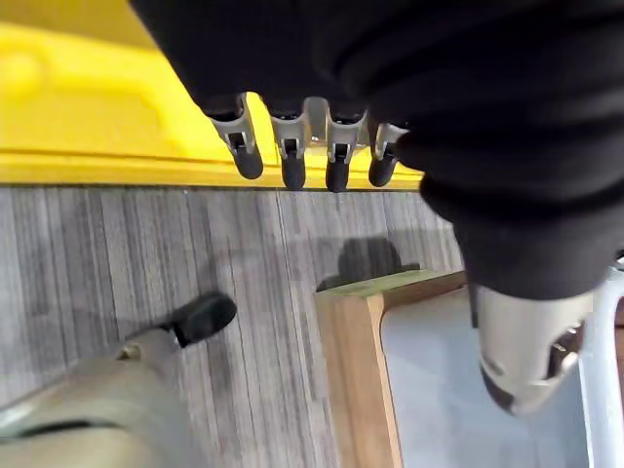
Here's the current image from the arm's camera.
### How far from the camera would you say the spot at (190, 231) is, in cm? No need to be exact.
57

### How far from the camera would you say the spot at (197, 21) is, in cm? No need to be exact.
6

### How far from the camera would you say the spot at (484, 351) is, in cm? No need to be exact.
9

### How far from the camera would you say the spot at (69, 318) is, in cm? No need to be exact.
47

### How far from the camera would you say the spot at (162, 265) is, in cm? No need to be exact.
54

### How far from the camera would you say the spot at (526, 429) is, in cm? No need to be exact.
33

